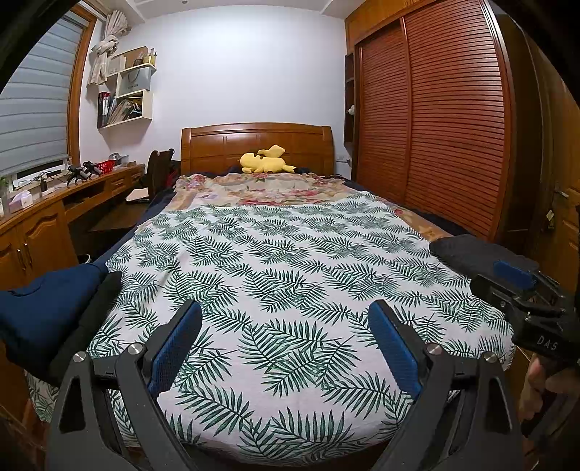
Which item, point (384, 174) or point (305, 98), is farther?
point (305, 98)

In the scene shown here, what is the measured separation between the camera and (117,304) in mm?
395

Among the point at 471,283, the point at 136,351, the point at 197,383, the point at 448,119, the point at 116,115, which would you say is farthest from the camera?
the point at 116,115

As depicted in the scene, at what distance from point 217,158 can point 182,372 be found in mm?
1734

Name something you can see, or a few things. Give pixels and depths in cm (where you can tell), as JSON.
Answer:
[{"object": "yellow plush toy", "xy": [265, 163], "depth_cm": 164.3}, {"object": "floral blanket", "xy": [261, 188]}, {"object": "navy garment", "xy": [47, 308]}, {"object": "slatted wardrobe", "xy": [435, 127], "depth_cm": 80.0}, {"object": "leaf-print sheet", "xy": [290, 261], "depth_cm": 61.9}, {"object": "wooden headboard", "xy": [254, 141], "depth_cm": 171.8}]

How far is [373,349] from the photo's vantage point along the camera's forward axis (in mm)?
334

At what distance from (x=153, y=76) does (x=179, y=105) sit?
44.0 centimetres

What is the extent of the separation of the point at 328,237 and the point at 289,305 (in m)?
0.37

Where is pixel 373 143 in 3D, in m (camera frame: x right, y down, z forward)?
(0.624, -0.728, 1.383)

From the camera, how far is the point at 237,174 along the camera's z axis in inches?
61.06

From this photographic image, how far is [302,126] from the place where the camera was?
176.7cm

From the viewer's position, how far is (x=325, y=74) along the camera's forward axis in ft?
5.33

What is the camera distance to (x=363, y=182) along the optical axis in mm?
1589

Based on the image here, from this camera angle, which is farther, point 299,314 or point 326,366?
point 299,314

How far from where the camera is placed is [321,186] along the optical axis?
151.1 cm

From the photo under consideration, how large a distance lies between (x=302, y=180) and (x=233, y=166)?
54.4cm

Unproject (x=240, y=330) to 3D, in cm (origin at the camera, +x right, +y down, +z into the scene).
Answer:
(-7.8, 15.0, 37.4)

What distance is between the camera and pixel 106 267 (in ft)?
1.41
